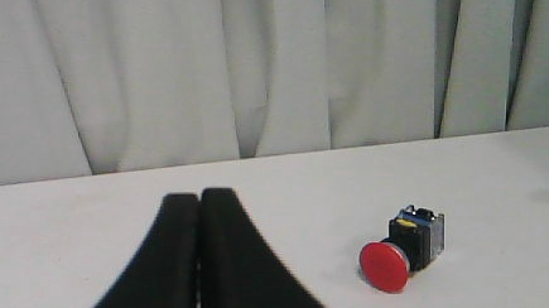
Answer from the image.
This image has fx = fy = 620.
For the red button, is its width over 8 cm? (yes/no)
No
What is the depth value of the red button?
46 cm
